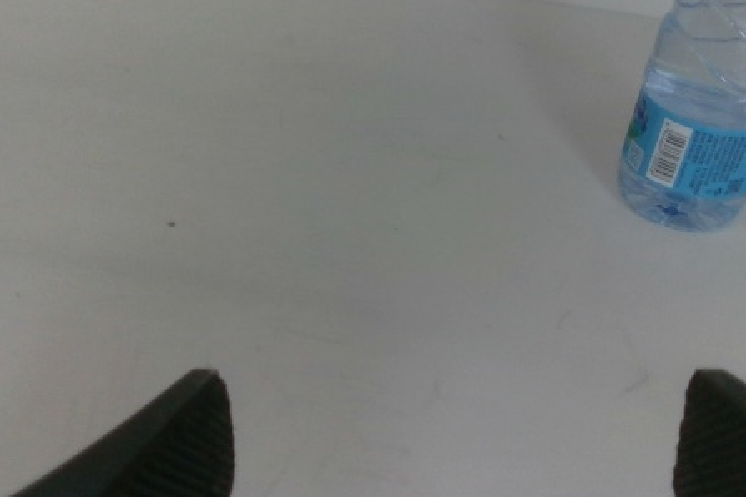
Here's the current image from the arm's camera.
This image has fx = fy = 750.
### In which lateral direction, left or right, does the bottle at x=726, y=57 sit relative to the gripper?
Right.

### Guess how far the bottle at x=726, y=57 is from the lens.
About 32.2 cm.

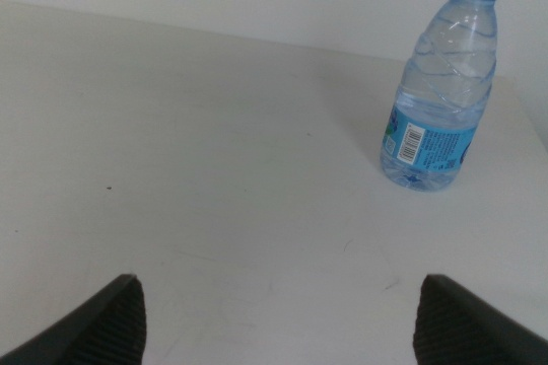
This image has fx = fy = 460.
### In which lateral direction, left or right, does the bottle at x=446, y=84 sit relative to the gripper?
Right.

### Guess how far the bottle at x=446, y=84 is from the lens.
About 32.2 cm.

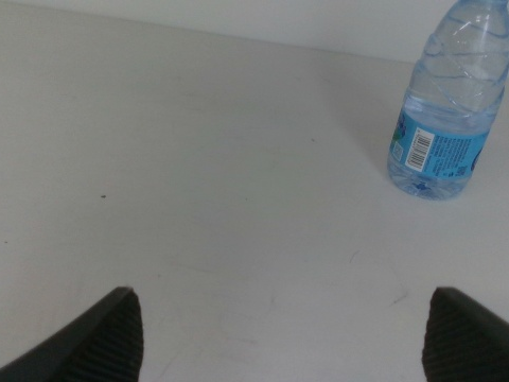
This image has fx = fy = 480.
### In which lateral direction, left or right, does the bottle at x=456, y=88 sit relative to the gripper?
Right.

### Guess how far the bottle at x=456, y=88 is from the lens.
About 32.0 cm.

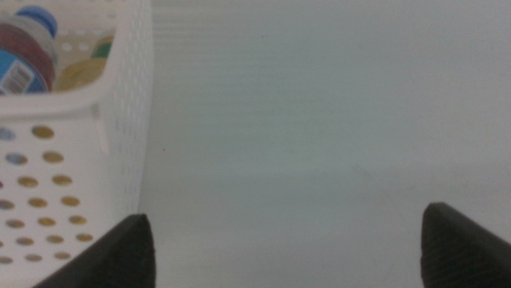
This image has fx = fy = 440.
### In which lateral direction, left or right, does the ribbed blue cap at x=35, y=12 sit relative to the gripper?
Left.

### Guess how far the ribbed blue cap at x=35, y=12 is from the lens.
About 36.1 cm.

